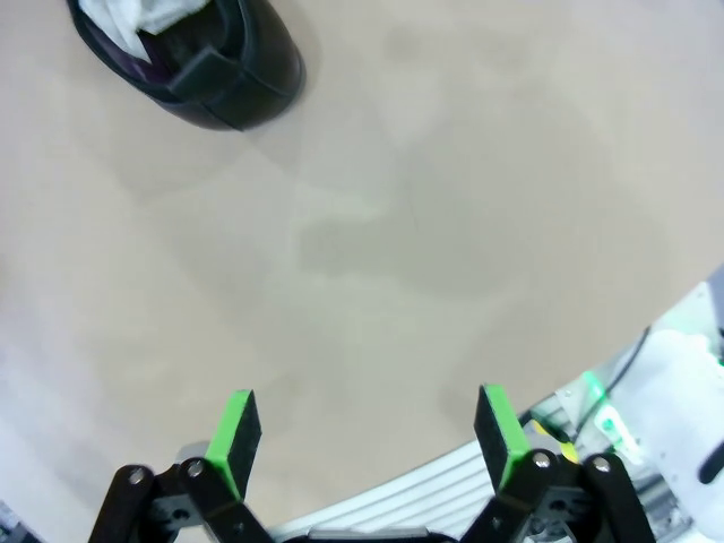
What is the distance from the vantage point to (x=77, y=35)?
0.209 meters

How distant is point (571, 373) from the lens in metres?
0.286

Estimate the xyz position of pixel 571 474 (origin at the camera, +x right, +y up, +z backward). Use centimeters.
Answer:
(5.2, -4.8, -8.5)

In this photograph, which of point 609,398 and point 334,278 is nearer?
point 334,278

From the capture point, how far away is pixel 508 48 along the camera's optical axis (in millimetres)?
208

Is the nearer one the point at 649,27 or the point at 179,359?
the point at 649,27

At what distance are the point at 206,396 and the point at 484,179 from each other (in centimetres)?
26.8

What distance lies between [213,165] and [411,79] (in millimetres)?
134

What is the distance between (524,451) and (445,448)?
0.809ft

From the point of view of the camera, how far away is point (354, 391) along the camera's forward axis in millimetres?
300

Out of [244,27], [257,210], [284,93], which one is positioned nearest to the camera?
[244,27]

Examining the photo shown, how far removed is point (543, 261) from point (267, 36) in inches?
8.39

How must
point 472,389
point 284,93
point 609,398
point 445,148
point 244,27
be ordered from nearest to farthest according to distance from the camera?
point 244,27 < point 284,93 < point 445,148 < point 472,389 < point 609,398

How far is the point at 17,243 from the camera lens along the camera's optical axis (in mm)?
272

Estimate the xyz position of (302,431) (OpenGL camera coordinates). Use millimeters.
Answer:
(-49, -124, -318)

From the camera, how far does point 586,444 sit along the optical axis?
0.454m

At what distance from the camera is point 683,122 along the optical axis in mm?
210

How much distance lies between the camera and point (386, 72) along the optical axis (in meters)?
0.219

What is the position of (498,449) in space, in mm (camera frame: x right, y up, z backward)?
(37, -46, -101)

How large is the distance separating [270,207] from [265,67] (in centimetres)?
10.6

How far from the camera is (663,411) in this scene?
0.336 metres

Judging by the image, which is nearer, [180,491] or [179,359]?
[180,491]

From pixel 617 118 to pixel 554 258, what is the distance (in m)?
0.105
